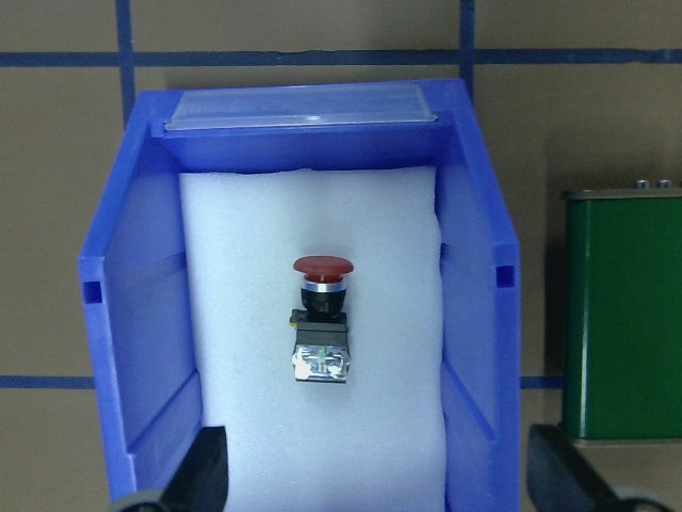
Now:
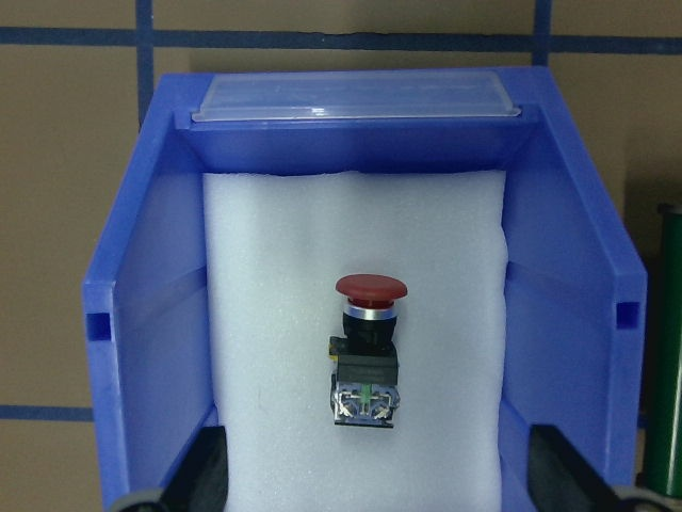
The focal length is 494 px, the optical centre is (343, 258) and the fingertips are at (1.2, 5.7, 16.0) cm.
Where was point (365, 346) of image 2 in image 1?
[319, 315]
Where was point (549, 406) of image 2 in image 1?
[471, 363]
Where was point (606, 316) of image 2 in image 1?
[492, 278]
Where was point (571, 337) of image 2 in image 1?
[476, 299]
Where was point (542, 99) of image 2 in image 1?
[454, 107]
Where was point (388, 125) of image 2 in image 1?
[328, 130]
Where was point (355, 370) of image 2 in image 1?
[311, 335]
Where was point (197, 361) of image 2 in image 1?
[180, 330]
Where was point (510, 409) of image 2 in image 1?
[448, 368]
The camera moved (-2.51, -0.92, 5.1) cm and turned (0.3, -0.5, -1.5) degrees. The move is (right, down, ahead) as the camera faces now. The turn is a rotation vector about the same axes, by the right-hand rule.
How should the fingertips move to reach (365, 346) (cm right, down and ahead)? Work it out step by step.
Match in image 1: (319, 315)
Lens distortion: small
Without the rotation = (319, 315) rotated by (-0.3, 0.5, 1.5) degrees = (322, 317)
Parallax in x = 322 - 365 = -43 px
Pixels from centre = 322 - 343 = -21 px
Depth = (focal length * move right - pixels from centre * move ahead) / parallax = (494 * (-2.51) - (-21) * 5.1) / (-43) = (-1239.94 - (-107.1)) / (-43) = -1132.84 / (-43) = 26.3 cm
Right of the camera = (x - centre x) * depth / focal length = (365 - 343) * 26.3 / 494 = 1.2 cm
Down from the camera = (y - centre y) * depth / focal length = (346 - 258) * 26.3 / 494 = 4.7 cm
Offset = (right, down, depth) - fingertips = (1.2, 4.7, 26.3) - (1.2, 5.7, 16.0) = (0.0, -1.0, 10.3) cm
Between the fingers? no
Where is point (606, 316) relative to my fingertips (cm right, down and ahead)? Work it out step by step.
Match in image 1: (492, 278)
Lens distortion: small
Without the rotation = (492, 278) rotated by (-0.3, 0.5, 1.5) degrees = (496, 285)
Parallax in x = 496 - 606 = -110 px
Pixels from centre = 496 - 343 = 153 px
Depth = (focal length * move right - pixels from centre * move ahead) / parallax = (494 * (-2.51) - 153 * 5.1) / (-110) = (-1239.94 - 780.3) / (-110) = -2020.24 / (-110) = 18.4 cm
Right of the camera = (x - centre x) * depth / focal length = (606 - 343) * 18.4 / 494 = 9.8 cm
Down from the camera = (y - centre y) * depth / focal length = (316 - 258) * 18.4 / 494 = 2.2 cm
Offset = (right, down, depth) - fingertips = (9.8, 2.2, 18.4) - (1.2, 5.7, 16.0) = (8.6, -3.5, 2.4) cm
Between the fingers? no
